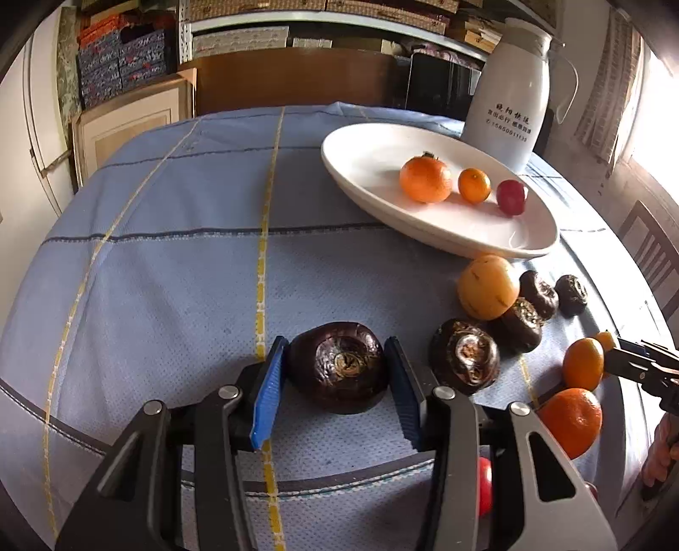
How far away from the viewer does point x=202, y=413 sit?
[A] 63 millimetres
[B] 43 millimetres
[A] 63 millimetres
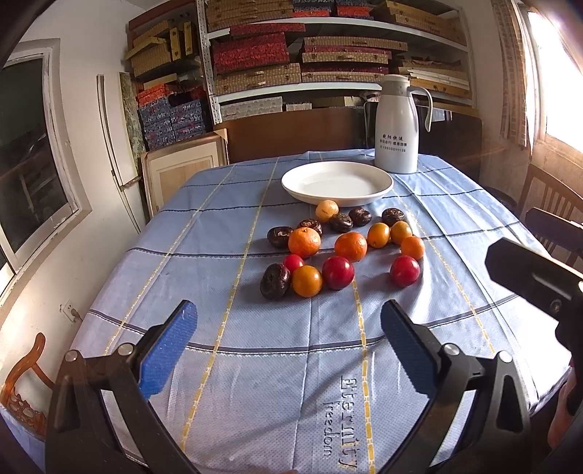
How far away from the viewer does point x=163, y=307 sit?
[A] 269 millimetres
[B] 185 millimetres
[A] 269 millimetres
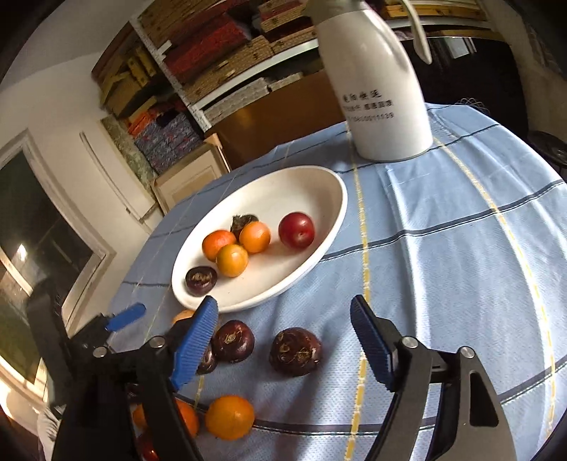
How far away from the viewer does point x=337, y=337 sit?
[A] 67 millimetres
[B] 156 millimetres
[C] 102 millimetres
[B] 156 millimetres
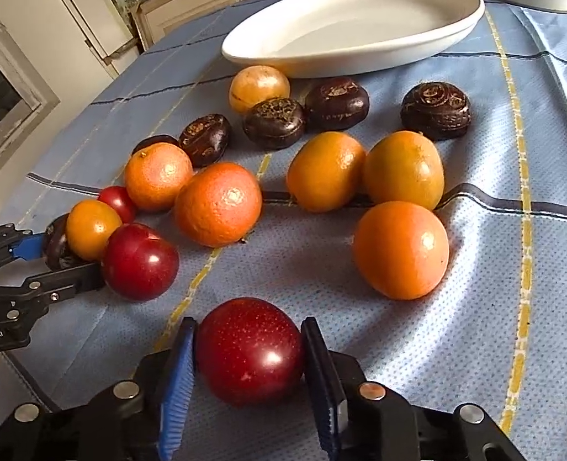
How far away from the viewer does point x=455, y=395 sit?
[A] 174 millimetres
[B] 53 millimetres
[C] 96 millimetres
[C] 96 millimetres
